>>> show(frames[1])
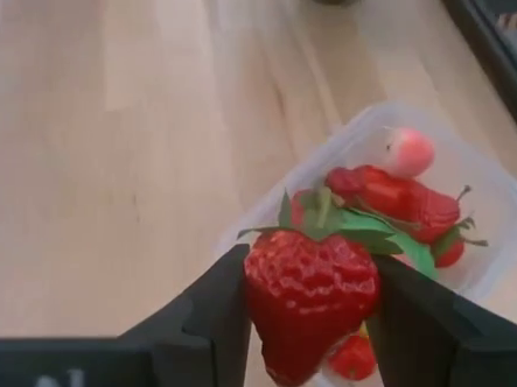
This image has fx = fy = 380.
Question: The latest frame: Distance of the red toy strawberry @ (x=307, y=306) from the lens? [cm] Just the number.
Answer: 8.3

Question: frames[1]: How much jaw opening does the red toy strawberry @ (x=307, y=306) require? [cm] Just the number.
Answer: 2.9

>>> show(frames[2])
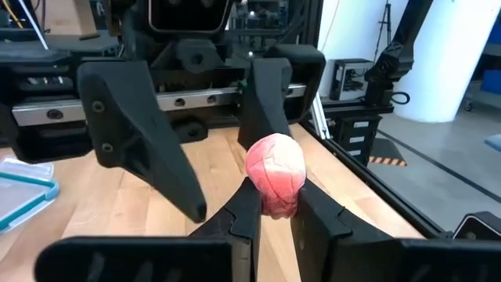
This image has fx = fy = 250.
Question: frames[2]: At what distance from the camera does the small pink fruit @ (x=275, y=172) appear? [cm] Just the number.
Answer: 9.1

